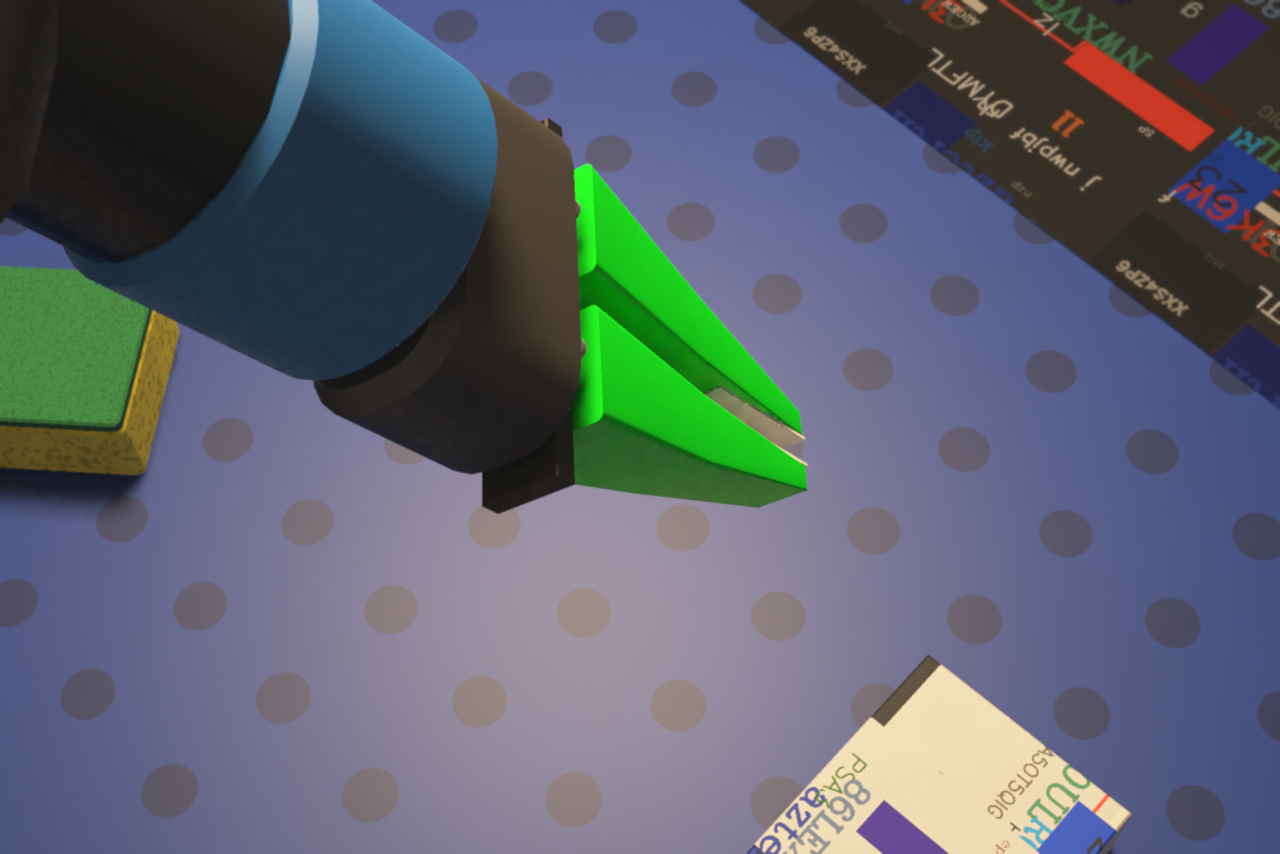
**Is the camera closer to point (339, 318) than to point (34, 441)?**
Yep.

**Looking at this photo, would you say point (490, 76) is nearer to the camera than point (454, 262)?**
Nope.

**Is point (286, 101) more than 20 centimetres from where the picture was taken?**
Yep.

**Is point (1173, 134) less than 200 centimetres away from where the picture was taken?**
Yep.

**depth from camera for point (915, 16)**
177.2 centimetres.

**how far point (915, 16) from point (454, 262)**
150.1 centimetres.

**Please determine how far apart point (286, 101) and point (490, 76) are.**
55.0 centimetres.

**How much distance lies between point (339, 318) and point (34, 441), point to point?**
43.5 centimetres.

